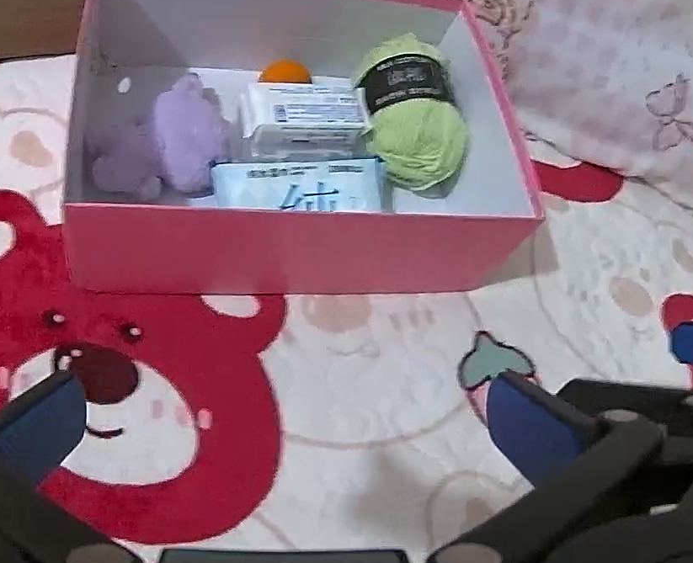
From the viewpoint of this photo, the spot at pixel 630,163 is 552 mm away.
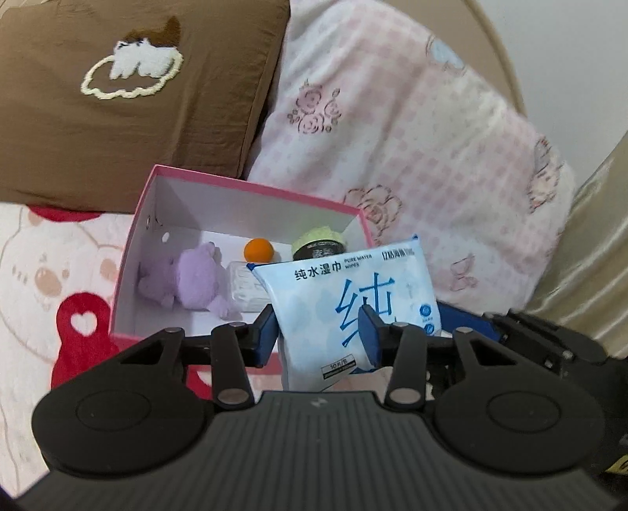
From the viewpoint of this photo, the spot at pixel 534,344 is 133 mm away.
